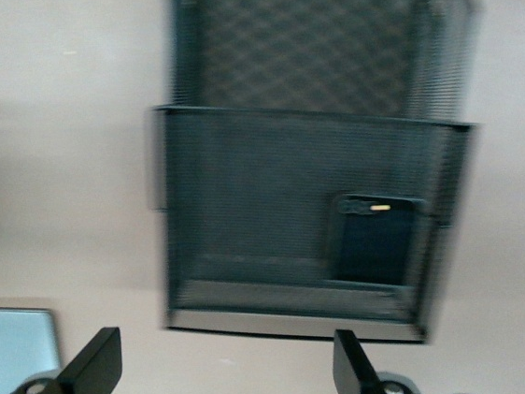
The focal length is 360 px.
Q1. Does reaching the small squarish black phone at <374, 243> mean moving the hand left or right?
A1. Hmm, right.

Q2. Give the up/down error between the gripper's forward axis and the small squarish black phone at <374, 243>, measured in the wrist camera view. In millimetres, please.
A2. You need 10 mm up.

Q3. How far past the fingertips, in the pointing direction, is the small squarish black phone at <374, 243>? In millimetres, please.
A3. 152 mm from the fingertips.

